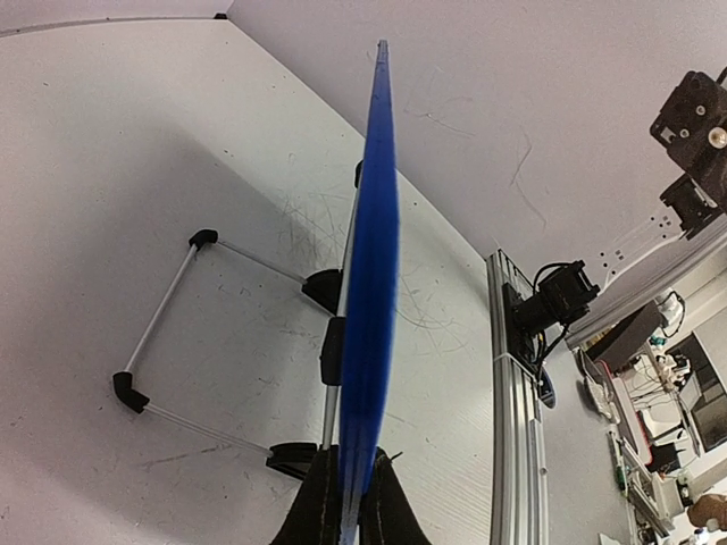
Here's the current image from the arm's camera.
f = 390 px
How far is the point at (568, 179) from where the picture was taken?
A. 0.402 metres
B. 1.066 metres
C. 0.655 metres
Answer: C
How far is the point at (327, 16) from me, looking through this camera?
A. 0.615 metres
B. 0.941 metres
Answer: A
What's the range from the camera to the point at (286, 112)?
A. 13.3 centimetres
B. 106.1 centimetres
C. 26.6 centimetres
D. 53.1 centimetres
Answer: D
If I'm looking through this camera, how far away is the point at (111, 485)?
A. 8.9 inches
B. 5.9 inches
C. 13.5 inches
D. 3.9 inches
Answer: B
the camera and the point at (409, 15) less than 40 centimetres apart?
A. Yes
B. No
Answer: B
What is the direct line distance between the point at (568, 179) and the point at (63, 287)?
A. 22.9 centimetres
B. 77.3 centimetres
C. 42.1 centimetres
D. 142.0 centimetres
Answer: B
